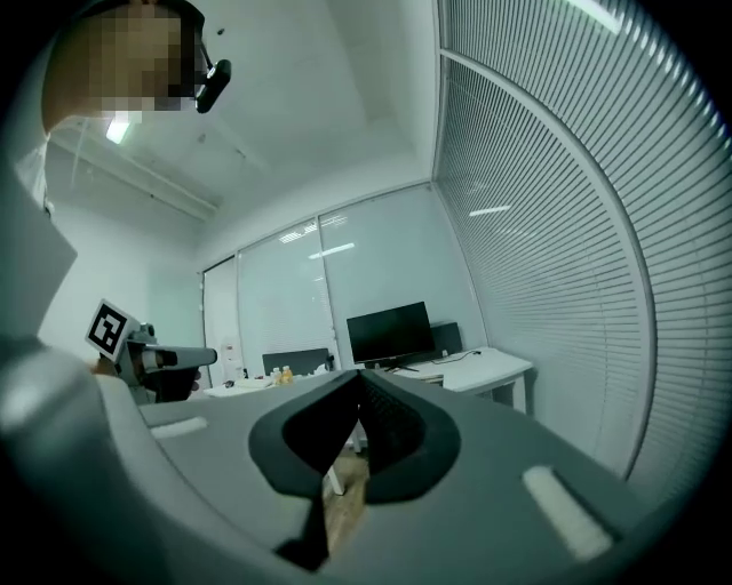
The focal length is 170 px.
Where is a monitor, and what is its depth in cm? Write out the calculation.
Pixel: (397, 331)
Edge pixels: (350, 341), (429, 325)
Apparent span = √((429 − 350)² + (341 − 325)²) = 81 px
Real span ≈ 58.6 cm
Distance = focal length × real span / apparent span = 170 × 58.6 / 81 = 123.0 cm
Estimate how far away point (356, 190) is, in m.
1.597
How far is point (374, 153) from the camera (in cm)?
161.2
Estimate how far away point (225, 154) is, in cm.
160.5
